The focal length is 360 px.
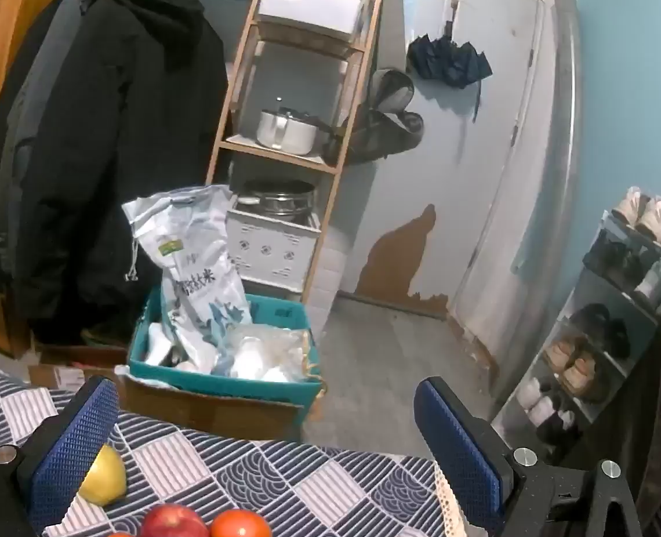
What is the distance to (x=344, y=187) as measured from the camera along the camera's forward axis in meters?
1.144

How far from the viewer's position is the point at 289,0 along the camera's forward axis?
62.2cm

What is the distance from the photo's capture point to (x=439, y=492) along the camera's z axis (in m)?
0.437

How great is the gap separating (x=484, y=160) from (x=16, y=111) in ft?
6.151

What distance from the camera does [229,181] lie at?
3.302ft

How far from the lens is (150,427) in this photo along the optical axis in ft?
1.289

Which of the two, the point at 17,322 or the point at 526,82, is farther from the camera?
the point at 526,82

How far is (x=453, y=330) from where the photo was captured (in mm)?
1908

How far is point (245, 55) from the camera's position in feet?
2.958

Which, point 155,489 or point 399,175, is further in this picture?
point 399,175

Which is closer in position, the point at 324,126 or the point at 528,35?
the point at 324,126

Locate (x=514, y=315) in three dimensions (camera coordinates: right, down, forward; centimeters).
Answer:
(92.6, 22.2, 160.5)

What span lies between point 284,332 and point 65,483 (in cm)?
57.1

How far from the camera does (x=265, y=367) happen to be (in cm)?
65.0

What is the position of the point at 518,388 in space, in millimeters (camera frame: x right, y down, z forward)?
(680, 408, 1093)

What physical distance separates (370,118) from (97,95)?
24.61 inches

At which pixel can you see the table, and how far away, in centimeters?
(341, 512), 39.3 centimeters

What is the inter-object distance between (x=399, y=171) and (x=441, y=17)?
819mm

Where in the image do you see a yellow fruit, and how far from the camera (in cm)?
(106,475), 27.9 cm
